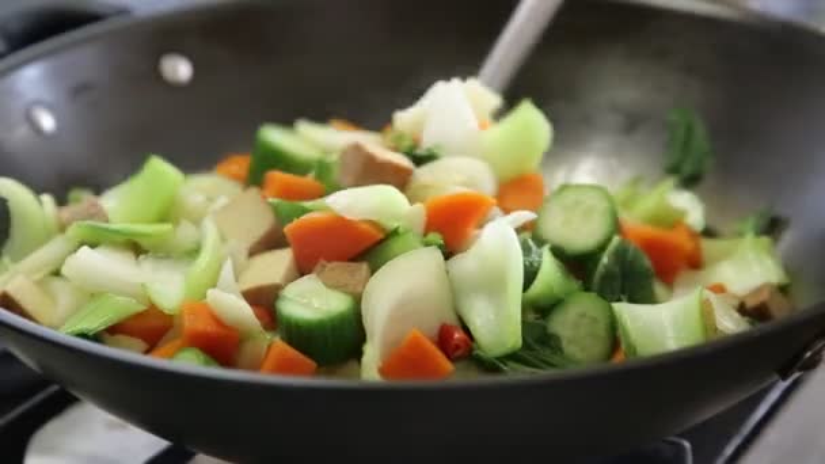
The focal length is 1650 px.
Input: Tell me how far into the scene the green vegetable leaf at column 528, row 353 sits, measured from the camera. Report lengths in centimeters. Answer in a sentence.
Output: I'd estimate 61.8 cm.
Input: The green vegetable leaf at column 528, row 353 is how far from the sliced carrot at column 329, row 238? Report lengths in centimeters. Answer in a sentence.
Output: It's about 8.8 cm.
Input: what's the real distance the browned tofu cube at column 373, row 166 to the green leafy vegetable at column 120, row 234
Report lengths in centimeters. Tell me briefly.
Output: ~10.6 cm
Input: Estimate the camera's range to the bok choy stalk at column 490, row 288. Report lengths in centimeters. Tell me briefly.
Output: 61.1 cm from the camera.
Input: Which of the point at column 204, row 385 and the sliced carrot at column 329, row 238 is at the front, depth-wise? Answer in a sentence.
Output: The point at column 204, row 385 is closest.
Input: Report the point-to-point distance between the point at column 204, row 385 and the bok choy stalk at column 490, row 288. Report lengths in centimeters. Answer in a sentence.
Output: They're about 13.9 cm apart.
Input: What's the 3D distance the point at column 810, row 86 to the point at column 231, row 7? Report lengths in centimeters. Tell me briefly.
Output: Best guess: 28.1 cm.
